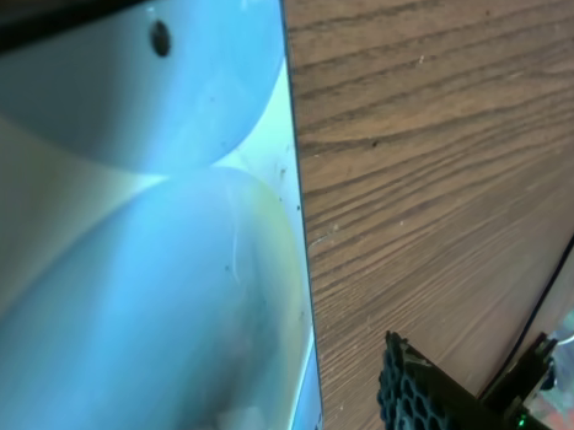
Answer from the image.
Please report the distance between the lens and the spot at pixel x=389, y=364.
8.9 centimeters.
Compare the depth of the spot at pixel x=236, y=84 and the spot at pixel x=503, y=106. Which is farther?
The spot at pixel x=503, y=106.
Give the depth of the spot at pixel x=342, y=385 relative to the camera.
16.9 centimeters.
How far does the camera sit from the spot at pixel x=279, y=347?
10.7 centimeters.
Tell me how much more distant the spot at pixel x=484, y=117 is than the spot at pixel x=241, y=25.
8.4 centimeters.
